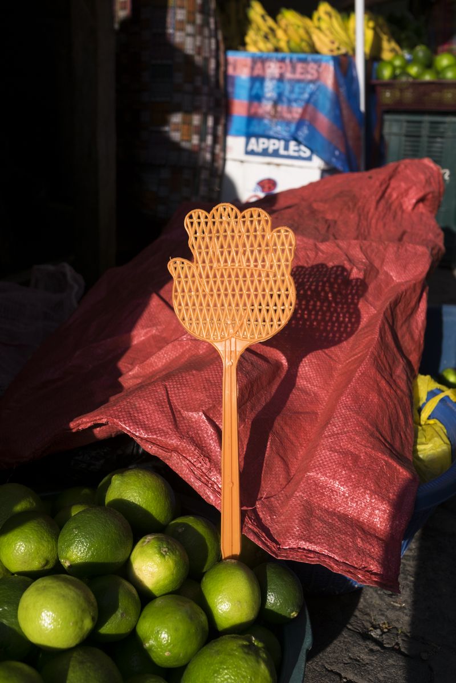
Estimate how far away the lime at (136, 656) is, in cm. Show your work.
Endpoints: (130, 635), (164, 677)
Actual size ≈ 4.9 cm
Size in pixels = √((164 − 130)² + (677 − 635)²) = 54 px
Focal length ≈ 660 px
Distance from the camera = focal length × actual size ÷ size in pixels = 660 × 4.9 ÷ 54 = 59.9 cm
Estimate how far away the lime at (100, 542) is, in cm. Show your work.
Endpoints: (57, 542), (133, 542)
Actual size ≈ 6.6 cm
Size in pixels = 133 − 57 = 76 px
Distance from the camera = focal length × actual size ÷ size in pixels = 660 × 6.6 ÷ 76 = 57.3 cm
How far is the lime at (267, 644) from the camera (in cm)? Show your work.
Endpoints: (246, 629), (279, 667)
Actual size ≈ 4.1 cm
Size in pixels = √((279 − 246)² + (667 − 629)²) = 50 px
Distance from the camera = focal length × actual size ÷ size in pixels = 660 × 4.1 ÷ 50 = 54.1 cm
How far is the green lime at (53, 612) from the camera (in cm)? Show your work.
Endpoints: (17, 612), (97, 612)
Actual size ≈ 6.6 cm
Size in pixels = 97 − 17 = 80 px
Distance from the camera = focal length × actual size ÷ size in pixels = 660 × 6.6 ÷ 80 = 54.5 cm
